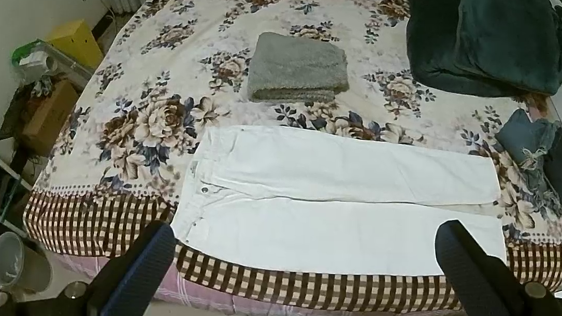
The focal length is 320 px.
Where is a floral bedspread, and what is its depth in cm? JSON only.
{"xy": [172, 74], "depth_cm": 106.1}
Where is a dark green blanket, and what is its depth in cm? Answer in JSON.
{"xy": [486, 32], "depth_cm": 90.4}
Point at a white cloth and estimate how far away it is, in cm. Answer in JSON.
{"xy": [273, 198], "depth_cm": 79.1}
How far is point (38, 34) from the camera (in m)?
1.456
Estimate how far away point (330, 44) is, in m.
1.042
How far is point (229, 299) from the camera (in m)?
0.662
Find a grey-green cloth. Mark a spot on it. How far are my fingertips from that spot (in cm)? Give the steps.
Where the fingertips would meet: pixel (302, 212), depth ≈ 13.1 cm
Grey-green cloth: pixel (287, 67), depth ≈ 97.3 cm
Forward = object depth - fingertip depth = 97.3 - 13.1 = 84.2 cm
Right of the fingertips ≈ -4.7 cm
Down from the fingertips ≈ -22.5 cm
Straight-line distance = √(forward² + right² + down²) = √(84.2² + (-4.7)² + (-22.5)²) = 87.3 cm
